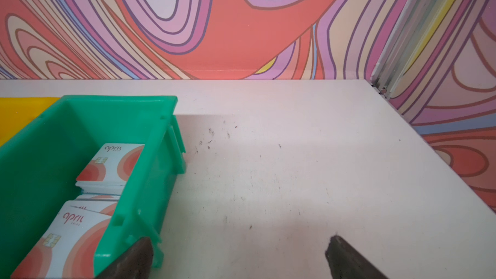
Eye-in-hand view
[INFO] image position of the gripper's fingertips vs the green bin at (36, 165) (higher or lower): lower
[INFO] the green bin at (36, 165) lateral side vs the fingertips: left
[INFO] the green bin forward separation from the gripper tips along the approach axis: 69 mm
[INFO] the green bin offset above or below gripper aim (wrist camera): up: 2 mm
